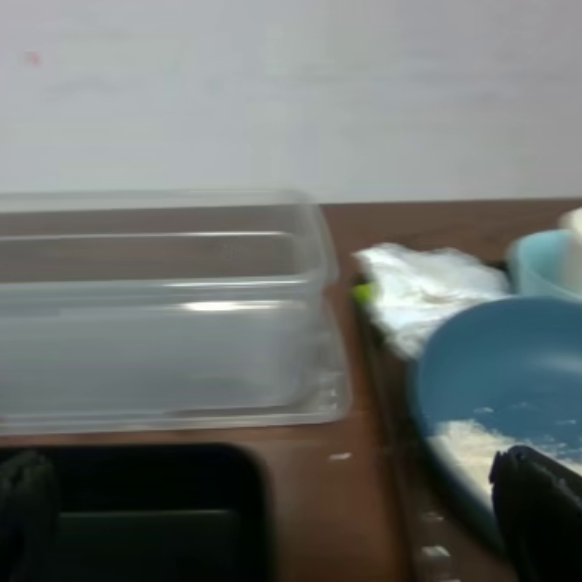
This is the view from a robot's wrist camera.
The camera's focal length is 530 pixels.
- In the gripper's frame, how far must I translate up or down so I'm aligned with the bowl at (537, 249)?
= down 8.0 centimetres
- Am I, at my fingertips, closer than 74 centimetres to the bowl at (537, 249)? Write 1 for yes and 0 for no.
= 1
